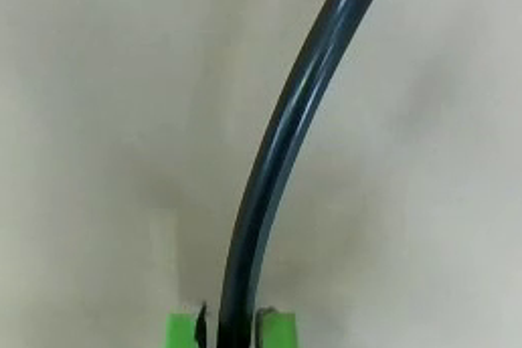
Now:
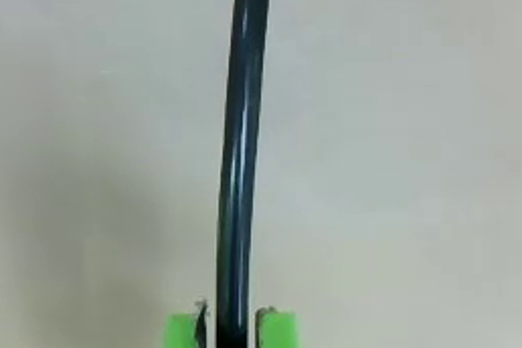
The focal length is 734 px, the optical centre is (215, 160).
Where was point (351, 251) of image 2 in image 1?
out of view
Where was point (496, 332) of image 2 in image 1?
out of view
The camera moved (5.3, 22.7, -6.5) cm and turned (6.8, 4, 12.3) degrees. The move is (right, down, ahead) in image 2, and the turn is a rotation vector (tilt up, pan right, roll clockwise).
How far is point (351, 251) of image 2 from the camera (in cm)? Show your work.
Same point in image 1: out of view, so can't triangulate
Depth by eye ≈ 28.5 cm
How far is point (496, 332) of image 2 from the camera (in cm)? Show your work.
Same point in image 1: out of view, so can't triangulate
Depth by eye ≈ 30.3 cm
